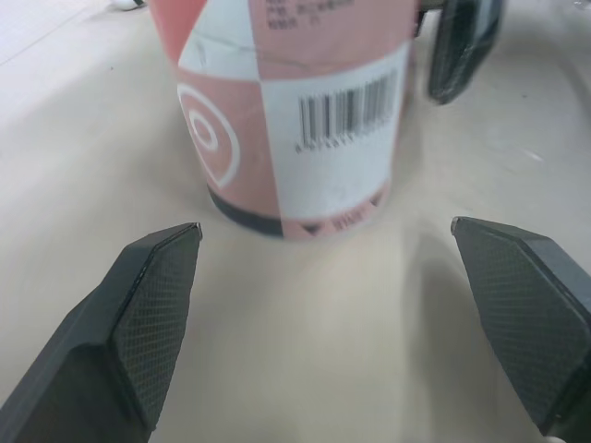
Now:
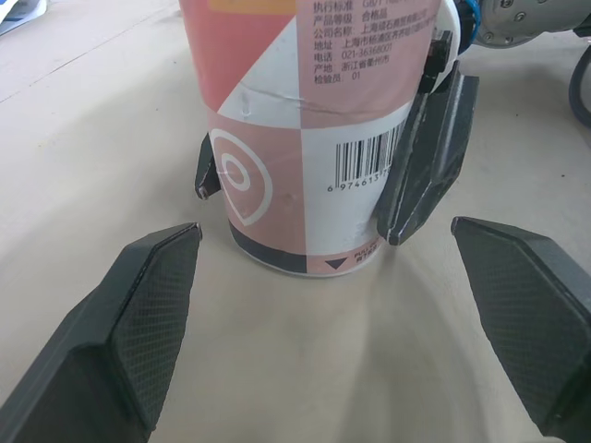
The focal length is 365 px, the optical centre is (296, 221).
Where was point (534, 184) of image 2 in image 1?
[575, 173]
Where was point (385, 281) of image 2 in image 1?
[432, 338]
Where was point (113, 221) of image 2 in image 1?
[45, 292]
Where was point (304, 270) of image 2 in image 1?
moved
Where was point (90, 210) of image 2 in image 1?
[12, 280]
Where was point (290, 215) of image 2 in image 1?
moved
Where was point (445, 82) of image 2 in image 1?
moved
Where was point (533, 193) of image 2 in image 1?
[578, 186]
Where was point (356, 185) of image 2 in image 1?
moved
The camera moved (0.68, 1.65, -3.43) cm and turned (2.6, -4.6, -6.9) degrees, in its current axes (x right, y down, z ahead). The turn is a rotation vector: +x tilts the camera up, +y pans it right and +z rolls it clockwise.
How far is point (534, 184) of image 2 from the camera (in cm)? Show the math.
In image 1: (575, 173)
Lens distortion: small
With the camera's turn undone = (575, 173) rotated by (-2.6, 4.6, 6.9) degrees = (627, 225)
Parallax in x = 627 - 534 = 93 px
Pixels from centre = 627 - 296 = 331 px
Depth = (focal length · move right - pixels from centre · move ahead) / parallax = (365 · 0.68 - 331 · (-3.43)) / 93 = (248.2 - (-1135.33)) / 93 = 1383.53 / 93 = 14.9 cm
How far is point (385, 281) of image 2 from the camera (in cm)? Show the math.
In image 1: (432, 338)
Lens distortion: small
With the camera's turn undone = (432, 338) rotated by (-2.6, 4.6, 6.9) degrees = (452, 379)
Parallax in y = 379 - 281 = 98 px
Pixels from centre = 379 - 221 = 158 px
Depth = (focal length · move down - pixels from centre · move ahead) / parallax = (365 · 1.65 - 158 · (-3.43)) / 98 = (602.25 - (-541.94)) / 98 = 1144.19 / 98 = 11.7 cm
